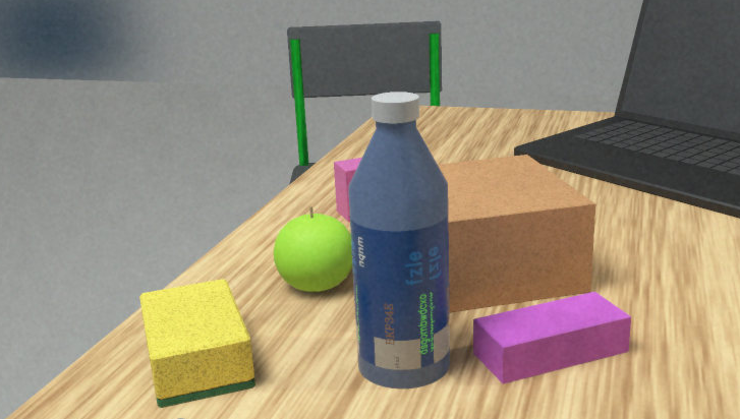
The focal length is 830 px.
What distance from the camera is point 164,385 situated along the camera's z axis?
0.546m

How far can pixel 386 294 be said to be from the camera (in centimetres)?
53.7

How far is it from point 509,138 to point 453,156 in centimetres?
10.6

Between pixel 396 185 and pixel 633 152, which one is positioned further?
pixel 633 152

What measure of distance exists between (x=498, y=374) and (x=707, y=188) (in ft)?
1.391

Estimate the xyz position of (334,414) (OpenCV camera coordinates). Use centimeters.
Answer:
(-2.3, 13.3, 53.6)

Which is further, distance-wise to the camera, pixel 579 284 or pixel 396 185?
pixel 579 284

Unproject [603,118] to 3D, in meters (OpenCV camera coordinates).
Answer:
(0.336, -0.131, 1.187)

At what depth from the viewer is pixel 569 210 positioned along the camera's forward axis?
649 millimetres

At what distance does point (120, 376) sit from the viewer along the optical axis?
591 mm

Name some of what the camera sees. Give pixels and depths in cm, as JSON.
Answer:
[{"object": "block", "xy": [551, 337], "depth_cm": 56.0}, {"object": "laptop", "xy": [705, 100], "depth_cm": 105.2}, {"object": "sponge", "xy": [196, 343], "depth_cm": 55.1}]

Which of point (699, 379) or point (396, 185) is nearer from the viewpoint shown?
point (396, 185)

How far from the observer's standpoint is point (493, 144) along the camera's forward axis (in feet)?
3.566

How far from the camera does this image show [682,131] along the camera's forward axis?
1.061 meters

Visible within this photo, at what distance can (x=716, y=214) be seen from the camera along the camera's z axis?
82.9 centimetres

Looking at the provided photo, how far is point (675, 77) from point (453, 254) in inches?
23.46

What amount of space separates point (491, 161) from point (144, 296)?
1.098ft

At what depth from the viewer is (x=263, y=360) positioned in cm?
60.3
